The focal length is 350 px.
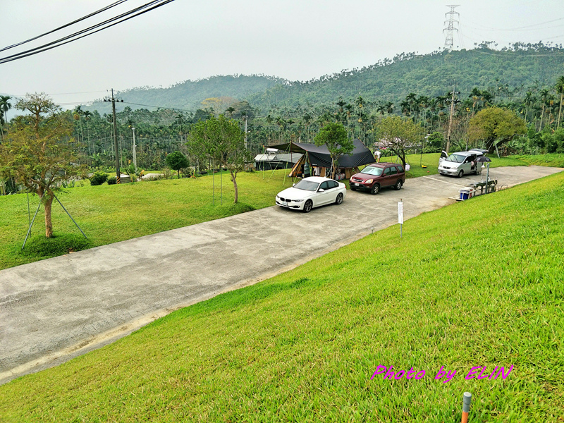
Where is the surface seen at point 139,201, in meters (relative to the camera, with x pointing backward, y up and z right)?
(-18.22, 0.54, -7.50)

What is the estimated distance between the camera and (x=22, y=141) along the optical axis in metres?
10.8

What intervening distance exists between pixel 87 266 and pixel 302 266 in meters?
6.32

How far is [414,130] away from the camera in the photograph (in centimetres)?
2611

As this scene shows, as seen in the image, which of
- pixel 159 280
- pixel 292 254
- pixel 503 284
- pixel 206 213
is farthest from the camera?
pixel 206 213

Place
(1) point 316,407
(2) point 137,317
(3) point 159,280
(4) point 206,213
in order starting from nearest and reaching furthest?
(1) point 316,407, (2) point 137,317, (3) point 159,280, (4) point 206,213

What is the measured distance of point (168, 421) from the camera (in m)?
3.08

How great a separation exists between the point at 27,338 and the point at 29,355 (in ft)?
2.09

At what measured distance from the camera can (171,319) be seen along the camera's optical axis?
6793mm

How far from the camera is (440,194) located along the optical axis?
65.9ft

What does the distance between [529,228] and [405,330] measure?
3693 millimetres

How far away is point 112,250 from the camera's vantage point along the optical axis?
1144cm

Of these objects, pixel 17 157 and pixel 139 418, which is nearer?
pixel 139 418

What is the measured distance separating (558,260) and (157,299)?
7.69 metres

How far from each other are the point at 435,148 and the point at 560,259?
45488 millimetres

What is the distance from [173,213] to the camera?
15891mm

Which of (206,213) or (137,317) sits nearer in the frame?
(137,317)

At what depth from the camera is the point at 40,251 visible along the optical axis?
10969 millimetres

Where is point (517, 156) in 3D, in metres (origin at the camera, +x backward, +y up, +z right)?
(-36.72, 5.81, 25.01)

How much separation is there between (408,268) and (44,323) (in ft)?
24.3

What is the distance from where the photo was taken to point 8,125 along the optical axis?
41.0 ft

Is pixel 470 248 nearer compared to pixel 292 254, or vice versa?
pixel 470 248

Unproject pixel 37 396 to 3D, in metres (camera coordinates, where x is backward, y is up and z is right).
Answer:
(-4.39, -2.35, -3.12)
